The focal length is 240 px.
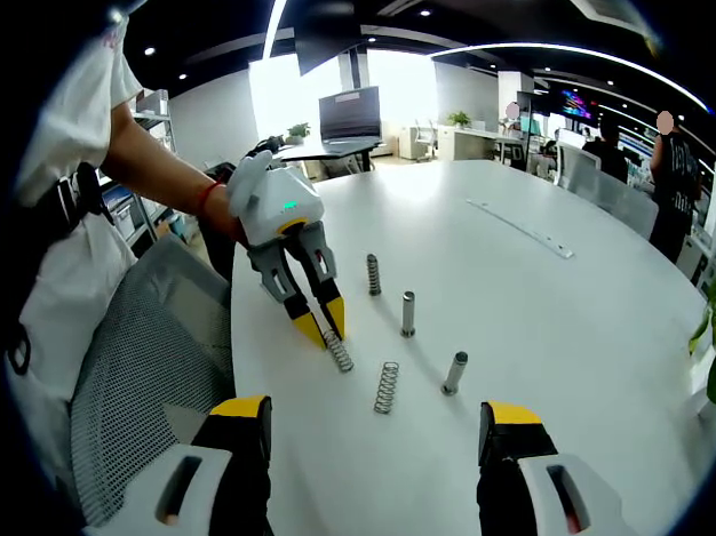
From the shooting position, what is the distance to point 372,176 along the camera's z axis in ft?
2.693

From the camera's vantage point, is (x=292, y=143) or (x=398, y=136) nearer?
(x=292, y=143)

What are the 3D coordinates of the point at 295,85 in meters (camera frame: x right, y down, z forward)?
(-1.101, -3.177, 3.211)

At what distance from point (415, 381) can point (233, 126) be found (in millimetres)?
4428

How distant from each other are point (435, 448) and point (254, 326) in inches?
10.36

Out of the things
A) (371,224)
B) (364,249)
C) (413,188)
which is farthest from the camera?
(413,188)

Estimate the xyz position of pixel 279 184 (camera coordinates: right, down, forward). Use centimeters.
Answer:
(-6.6, -7.1, 19.0)

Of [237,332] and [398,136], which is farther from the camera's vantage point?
[398,136]

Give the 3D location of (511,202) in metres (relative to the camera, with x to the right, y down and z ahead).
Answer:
(0.427, -0.192, 0.566)

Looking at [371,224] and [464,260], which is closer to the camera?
[464,260]

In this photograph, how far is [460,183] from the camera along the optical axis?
0.704 metres

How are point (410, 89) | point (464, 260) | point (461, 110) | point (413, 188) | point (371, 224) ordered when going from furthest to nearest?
point (461, 110), point (410, 89), point (413, 188), point (371, 224), point (464, 260)

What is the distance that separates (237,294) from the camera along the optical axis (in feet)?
1.193

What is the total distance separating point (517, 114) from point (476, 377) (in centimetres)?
467.9

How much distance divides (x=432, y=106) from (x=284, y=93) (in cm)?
302.8

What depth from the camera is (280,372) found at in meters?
0.241

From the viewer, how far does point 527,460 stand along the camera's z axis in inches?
2.40

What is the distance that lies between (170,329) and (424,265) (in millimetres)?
376

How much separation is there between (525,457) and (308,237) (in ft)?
0.851

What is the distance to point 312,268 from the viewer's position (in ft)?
0.850

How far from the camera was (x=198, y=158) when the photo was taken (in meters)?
3.154

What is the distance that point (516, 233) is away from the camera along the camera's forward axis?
1.398 feet

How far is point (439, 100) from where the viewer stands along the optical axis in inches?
162.77
